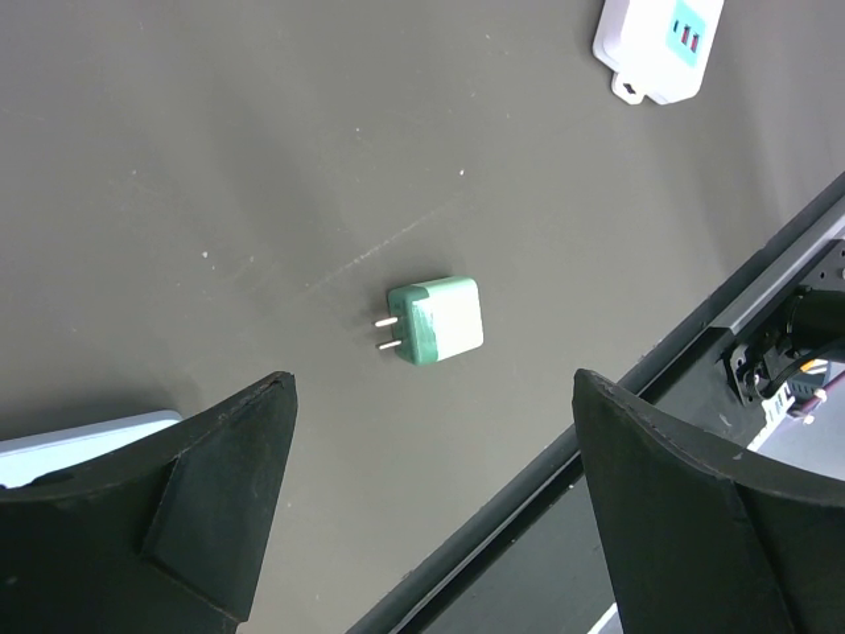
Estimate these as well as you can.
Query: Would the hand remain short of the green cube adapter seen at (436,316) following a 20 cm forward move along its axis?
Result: No
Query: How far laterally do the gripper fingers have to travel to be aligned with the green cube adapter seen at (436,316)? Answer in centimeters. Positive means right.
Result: +0.2
